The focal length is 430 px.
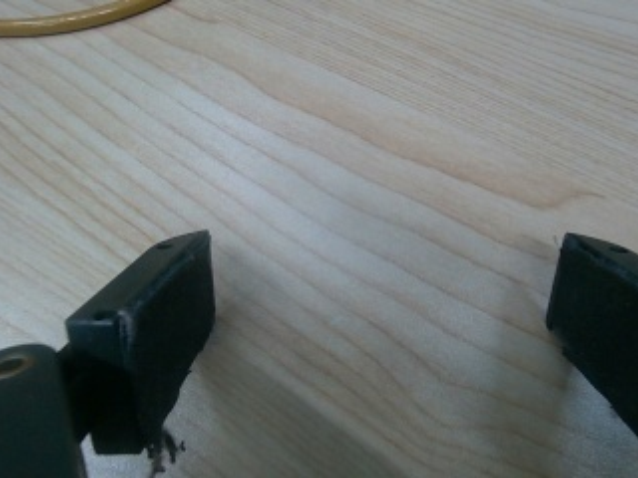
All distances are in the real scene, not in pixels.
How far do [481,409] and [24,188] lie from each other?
134 millimetres

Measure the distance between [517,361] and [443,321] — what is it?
0.02 meters

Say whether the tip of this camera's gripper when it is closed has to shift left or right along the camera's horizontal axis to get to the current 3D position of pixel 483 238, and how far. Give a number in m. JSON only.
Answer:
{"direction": "right", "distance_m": 0.030}

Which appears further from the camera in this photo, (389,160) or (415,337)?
(389,160)

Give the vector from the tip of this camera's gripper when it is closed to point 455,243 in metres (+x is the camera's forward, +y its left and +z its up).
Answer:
(0.000, -0.022, 0.005)

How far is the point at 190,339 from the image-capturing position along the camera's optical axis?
79mm

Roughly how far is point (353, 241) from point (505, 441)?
0.06 m

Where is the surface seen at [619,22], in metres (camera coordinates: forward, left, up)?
(0.148, -0.106, 0.077)

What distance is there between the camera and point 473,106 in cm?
13.3

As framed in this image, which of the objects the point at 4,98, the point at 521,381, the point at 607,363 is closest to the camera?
the point at 607,363

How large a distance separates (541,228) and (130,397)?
10.3 centimetres

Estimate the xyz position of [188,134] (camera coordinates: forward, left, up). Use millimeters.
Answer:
(132, 39, 32)

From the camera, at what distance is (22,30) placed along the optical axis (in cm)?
15.4

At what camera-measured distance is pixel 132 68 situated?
0.15 m

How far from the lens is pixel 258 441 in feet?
0.30

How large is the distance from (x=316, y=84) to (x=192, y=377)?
0.10m

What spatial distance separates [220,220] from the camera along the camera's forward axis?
4.65 inches

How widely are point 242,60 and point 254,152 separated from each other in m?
0.04

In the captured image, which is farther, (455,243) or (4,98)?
(4,98)

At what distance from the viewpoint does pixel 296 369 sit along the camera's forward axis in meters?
0.10

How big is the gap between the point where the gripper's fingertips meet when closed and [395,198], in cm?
2.0

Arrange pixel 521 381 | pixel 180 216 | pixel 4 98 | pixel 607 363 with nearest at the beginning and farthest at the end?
pixel 607 363 < pixel 521 381 < pixel 180 216 < pixel 4 98

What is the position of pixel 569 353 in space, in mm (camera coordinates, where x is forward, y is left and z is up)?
(91, -54, -25)

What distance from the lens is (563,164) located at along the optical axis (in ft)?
0.40

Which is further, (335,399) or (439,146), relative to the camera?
(439,146)

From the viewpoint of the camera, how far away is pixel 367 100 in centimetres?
13.6

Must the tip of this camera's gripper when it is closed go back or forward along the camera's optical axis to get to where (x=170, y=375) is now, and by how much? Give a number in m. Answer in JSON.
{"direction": "back", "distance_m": 0.040}
